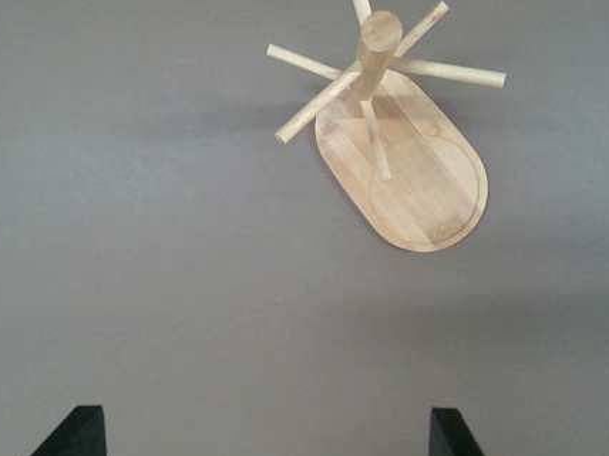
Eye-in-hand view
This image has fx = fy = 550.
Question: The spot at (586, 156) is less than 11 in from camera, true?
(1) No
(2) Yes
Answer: 1

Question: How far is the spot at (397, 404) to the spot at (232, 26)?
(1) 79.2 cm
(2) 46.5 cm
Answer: 2

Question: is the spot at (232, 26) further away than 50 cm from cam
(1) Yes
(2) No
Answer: 1

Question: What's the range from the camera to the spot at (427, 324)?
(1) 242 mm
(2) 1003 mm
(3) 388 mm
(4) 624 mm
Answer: 4

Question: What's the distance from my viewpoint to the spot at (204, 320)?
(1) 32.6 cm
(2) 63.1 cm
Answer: 2

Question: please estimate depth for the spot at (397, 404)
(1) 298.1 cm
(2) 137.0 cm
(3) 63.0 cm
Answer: 3

